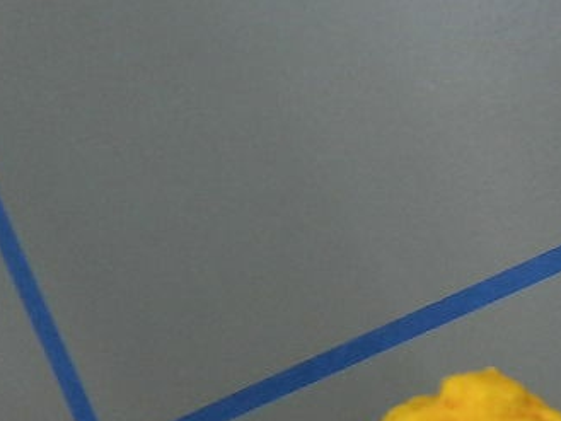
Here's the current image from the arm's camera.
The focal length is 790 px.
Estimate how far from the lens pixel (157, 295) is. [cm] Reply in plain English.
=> Along the camera's viewing axis, pixel (157, 295) is 35.0 centimeters out.
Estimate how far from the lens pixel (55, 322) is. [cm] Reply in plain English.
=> Along the camera's viewing axis, pixel (55, 322) is 36.2 centimeters out.
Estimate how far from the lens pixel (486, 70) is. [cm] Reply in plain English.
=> Along the camera's viewing axis, pixel (486, 70) is 32.3 centimeters out.
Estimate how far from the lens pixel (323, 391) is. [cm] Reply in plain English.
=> Along the camera's viewing axis, pixel (323, 391) is 32.5 centimeters out.
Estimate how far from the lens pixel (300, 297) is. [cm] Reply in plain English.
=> Along the camera's viewing axis, pixel (300, 297) is 33.3 centimeters out.
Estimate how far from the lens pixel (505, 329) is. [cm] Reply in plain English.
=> Along the camera's viewing axis, pixel (505, 329) is 30.8 centimeters out.
